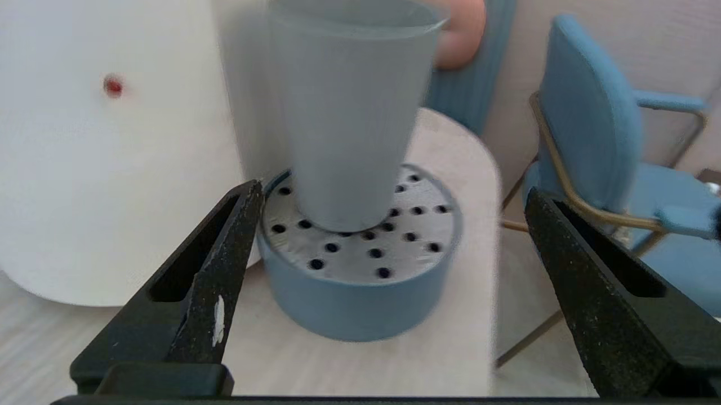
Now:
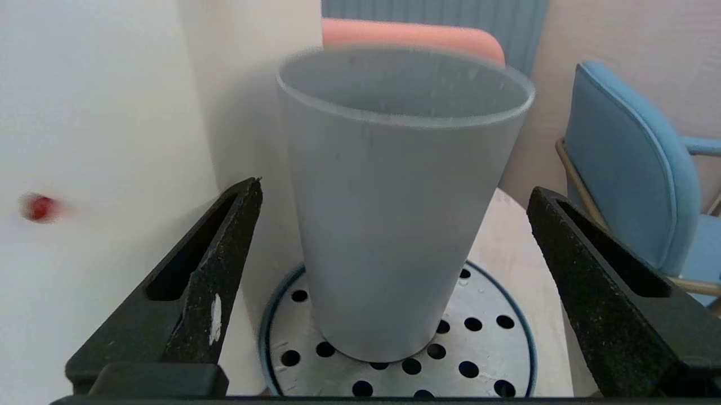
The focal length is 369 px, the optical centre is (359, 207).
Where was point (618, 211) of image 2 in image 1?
[576, 157]
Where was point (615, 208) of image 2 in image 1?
[575, 156]
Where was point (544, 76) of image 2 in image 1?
[522, 31]
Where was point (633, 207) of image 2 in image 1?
[588, 153]
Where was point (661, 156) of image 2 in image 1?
[611, 104]
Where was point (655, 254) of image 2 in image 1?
[602, 194]
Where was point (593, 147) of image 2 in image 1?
[561, 99]
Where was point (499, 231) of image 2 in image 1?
[456, 161]
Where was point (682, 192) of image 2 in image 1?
[625, 136]
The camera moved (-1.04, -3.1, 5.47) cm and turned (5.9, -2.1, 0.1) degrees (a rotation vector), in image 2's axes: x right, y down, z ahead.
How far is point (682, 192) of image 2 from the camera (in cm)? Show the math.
Match in image 1: (625, 136)
Lens distortion: small
Corrected for the turn = (625, 136) rotated by (-5.9, 2.1, -0.1) degrees = (642, 173)
Parallax in x = 642 − 682 = -40 px
Pixels from centre = 642 − 359 = 283 px
Depth = (focal length × move right − pixels from centre × move ahead) / parallax = (369 × (-1.04) − 283 × 5.47) / (-40) = (-383.76 − 1548.01) / (-40) = -1931.77 / (-40) = 48.3 cm
